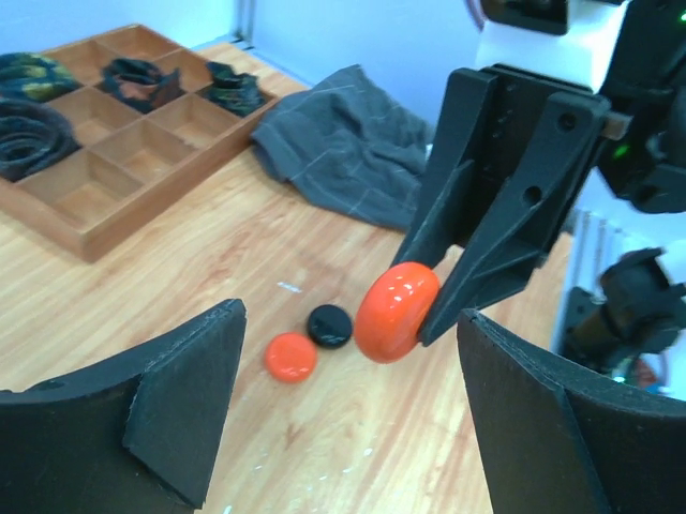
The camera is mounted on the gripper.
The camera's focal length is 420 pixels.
Between the spot at pixel column 198, row 435 and the spot at pixel column 417, row 60, how much farther out is the latter? In inches, please. Return JSON. -> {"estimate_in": 24.0}
The spot at pixel column 88, row 383 — depth? In inches, please. Return JSON. -> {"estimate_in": 2.9}
Give me the depth of the spot at pixel column 25, row 403. In inches, please. Return JSON. -> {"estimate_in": 2.0}
So is the spot at pixel column 627, row 46 further from the camera than 20 inches, would you say? Return JSON. -> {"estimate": false}
